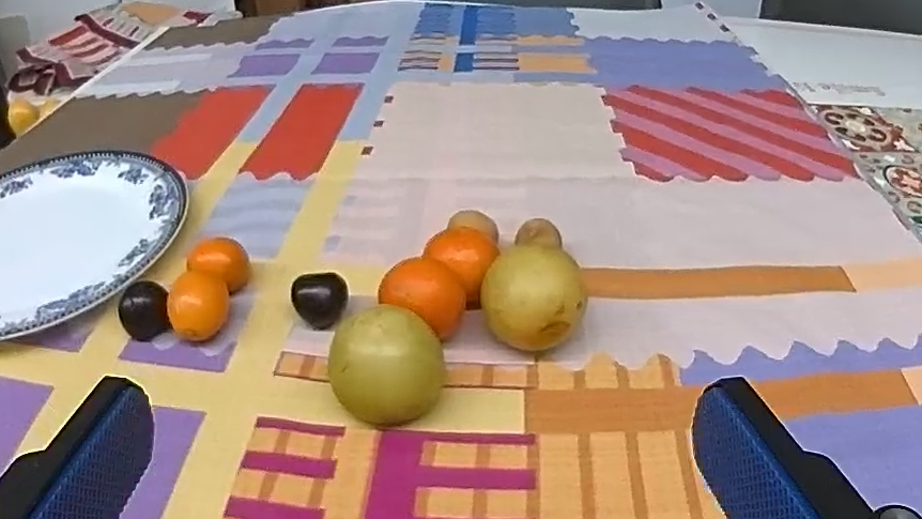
Q: The large yellow-green fruit at (x=386, y=354): how wide in millimeters? Leave out the unit.
A: 47
Q: Tell me: the large yellow-green fruit at (x=386, y=354) or the plate, which is nearer the camera?
A: large yellow-green fruit
Q: The plate at (x=52, y=239) is how far from the large yellow-green fruit at (x=386, y=354) in millimeters? Leave out the unit.
A: 272
